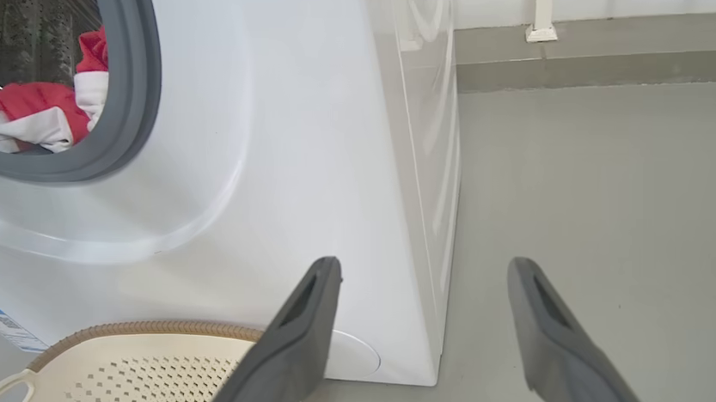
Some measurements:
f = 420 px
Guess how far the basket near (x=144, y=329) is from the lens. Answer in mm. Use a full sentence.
The basket near (x=144, y=329) appears at a camera distance of 462 millimeters.
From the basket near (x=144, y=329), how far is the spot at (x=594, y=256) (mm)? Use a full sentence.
A straight line from the basket near (x=144, y=329) to the spot at (x=594, y=256) would be 584 millimeters long.
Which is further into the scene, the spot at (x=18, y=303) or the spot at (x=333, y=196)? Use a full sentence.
Between the spot at (x=18, y=303) and the spot at (x=333, y=196), the more distant from the lens is the spot at (x=18, y=303).
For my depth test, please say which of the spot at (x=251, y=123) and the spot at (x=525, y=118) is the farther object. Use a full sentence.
Depth comparison of the spot at (x=251, y=123) and the spot at (x=525, y=118): the farther is the spot at (x=525, y=118).
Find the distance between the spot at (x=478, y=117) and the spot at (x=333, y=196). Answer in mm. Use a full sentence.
The Euclidean distance from the spot at (x=478, y=117) to the spot at (x=333, y=196) measures 744 millimeters.
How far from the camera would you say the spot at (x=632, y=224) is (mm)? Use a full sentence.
The spot at (x=632, y=224) appears at a camera distance of 610 millimeters.
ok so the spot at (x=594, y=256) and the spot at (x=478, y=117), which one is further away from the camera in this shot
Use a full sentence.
When the spot at (x=594, y=256) and the spot at (x=478, y=117) are compared by camera distance, the farther is the spot at (x=478, y=117).
